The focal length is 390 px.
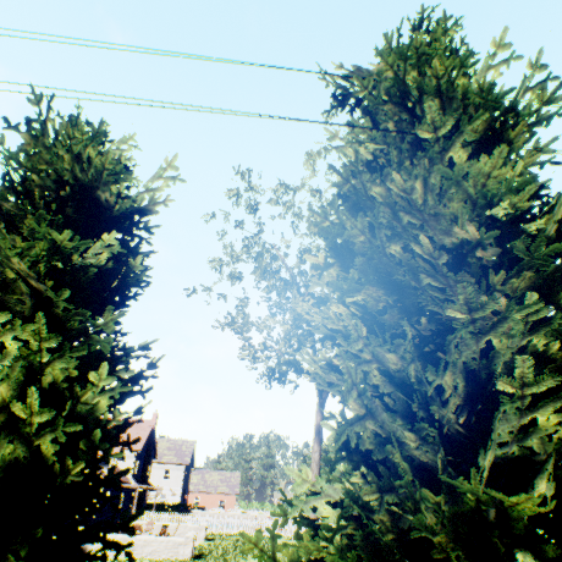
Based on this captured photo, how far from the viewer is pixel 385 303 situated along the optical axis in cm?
431

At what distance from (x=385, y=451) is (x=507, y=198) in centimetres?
298

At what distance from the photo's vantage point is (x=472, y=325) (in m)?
3.59

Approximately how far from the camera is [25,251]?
13.7 ft

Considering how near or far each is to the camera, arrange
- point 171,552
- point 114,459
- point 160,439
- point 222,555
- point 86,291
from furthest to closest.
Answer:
point 160,439
point 114,459
point 222,555
point 171,552
point 86,291

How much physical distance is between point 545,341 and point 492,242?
3.97ft

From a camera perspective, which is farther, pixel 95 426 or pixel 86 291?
pixel 86 291

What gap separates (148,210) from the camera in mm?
6069

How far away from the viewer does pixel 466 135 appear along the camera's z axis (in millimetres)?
4707

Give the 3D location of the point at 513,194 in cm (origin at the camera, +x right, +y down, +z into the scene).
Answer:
(253, -91, 440)

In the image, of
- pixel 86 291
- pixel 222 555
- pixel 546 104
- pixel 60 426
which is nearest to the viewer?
pixel 60 426

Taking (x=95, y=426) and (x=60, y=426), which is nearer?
(x=60, y=426)

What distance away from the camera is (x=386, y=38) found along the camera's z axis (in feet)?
23.2

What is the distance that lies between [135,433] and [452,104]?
50685mm

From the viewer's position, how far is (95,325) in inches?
161

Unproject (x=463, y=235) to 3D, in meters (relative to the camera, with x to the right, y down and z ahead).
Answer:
(1.94, -0.47, 4.24)

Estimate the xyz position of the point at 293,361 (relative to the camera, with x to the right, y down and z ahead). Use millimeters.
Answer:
(782, 4989, 23620)

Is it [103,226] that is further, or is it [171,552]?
[171,552]

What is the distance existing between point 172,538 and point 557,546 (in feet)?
59.6

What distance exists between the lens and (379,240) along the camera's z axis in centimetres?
417

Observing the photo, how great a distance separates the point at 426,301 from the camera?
14.2 ft

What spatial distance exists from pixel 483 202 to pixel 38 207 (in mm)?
5147

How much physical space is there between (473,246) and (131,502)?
51310mm
